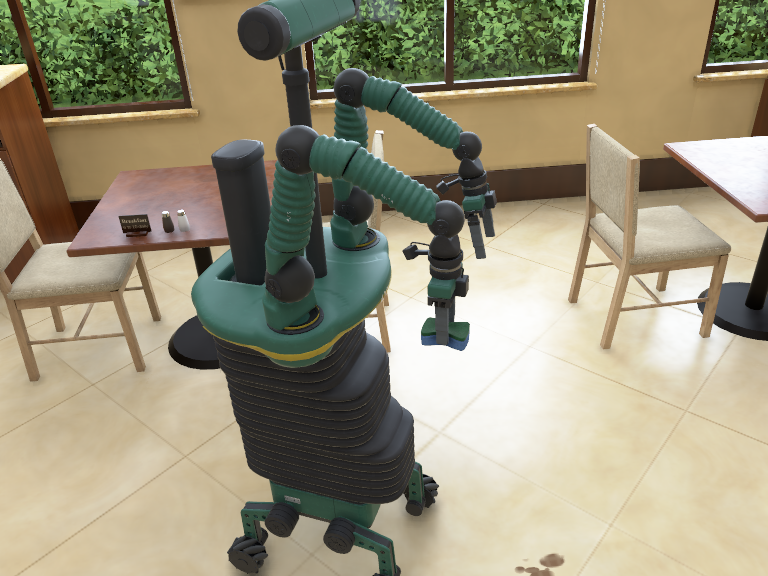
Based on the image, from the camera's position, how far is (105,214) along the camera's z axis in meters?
2.745

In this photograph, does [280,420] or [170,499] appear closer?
[280,420]

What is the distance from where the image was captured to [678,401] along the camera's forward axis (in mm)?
2709

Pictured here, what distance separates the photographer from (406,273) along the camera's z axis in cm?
367.4

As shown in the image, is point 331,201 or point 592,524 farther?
point 331,201

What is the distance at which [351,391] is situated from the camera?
171.7cm

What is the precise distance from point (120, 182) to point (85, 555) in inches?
63.91

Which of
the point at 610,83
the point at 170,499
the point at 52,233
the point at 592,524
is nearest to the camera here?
the point at 592,524

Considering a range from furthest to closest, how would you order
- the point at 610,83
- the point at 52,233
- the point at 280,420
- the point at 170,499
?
the point at 610,83, the point at 52,233, the point at 170,499, the point at 280,420

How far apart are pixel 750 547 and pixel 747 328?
1243mm

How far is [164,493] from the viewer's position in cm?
241.9

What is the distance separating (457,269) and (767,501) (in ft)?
5.617

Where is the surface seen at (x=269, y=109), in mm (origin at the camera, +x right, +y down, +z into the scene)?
(-688, -1072, 3966)

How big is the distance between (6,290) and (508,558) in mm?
2245

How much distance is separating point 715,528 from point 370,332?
1.657m

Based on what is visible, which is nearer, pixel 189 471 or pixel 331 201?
pixel 189 471

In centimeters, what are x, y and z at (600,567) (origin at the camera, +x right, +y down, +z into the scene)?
(68.4, 88.3, 208.6)

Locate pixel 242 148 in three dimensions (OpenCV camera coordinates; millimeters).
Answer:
(-336, -331, 1566)

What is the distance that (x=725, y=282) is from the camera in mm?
3451

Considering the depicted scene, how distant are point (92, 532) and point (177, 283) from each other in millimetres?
1661

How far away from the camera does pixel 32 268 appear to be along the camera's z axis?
2.903 m

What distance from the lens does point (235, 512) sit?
7.651 ft

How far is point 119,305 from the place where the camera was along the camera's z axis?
2844mm
